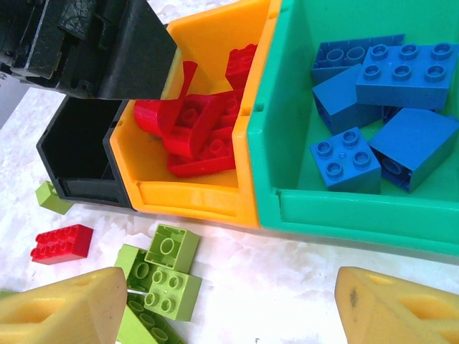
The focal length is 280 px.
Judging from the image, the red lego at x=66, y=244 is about 66mm long.
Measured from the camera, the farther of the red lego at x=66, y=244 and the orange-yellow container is the red lego.
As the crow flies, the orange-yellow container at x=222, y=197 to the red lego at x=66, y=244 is 189mm.
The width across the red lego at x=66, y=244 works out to 34mm.
